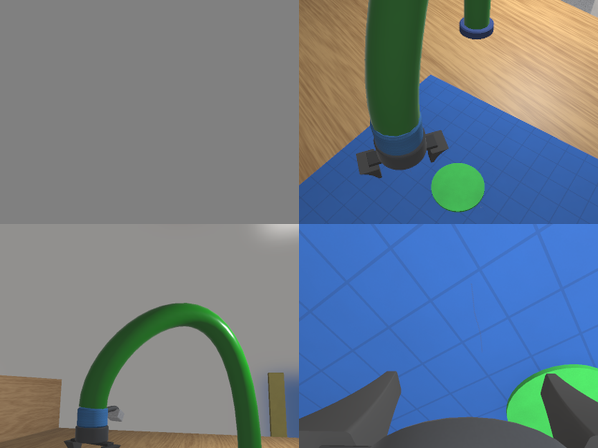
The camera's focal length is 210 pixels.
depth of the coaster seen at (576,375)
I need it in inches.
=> 5.3 in.
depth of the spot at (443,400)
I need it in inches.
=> 6.5 in.
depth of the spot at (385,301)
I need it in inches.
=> 5.1 in.
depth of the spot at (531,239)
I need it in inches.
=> 4.0 in.
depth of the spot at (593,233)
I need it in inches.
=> 3.8 in.
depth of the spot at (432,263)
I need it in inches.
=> 4.5 in.
